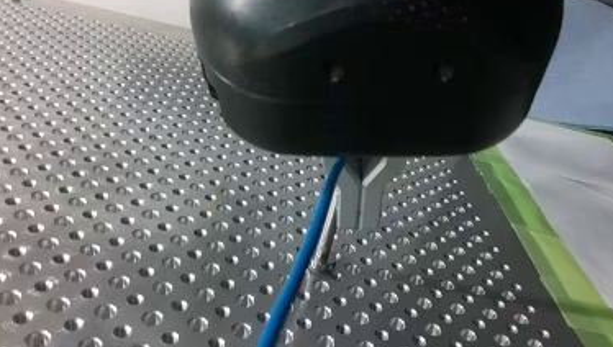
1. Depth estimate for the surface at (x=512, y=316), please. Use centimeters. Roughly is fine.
28 cm.
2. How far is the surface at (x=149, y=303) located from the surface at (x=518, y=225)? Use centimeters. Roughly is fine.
29 cm.
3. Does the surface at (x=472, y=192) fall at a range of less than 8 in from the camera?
No.
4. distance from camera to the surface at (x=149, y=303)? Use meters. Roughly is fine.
0.23 m.
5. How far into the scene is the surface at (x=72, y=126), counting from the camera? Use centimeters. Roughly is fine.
36 cm.
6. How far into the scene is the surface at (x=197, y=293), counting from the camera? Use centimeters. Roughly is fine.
25 cm.
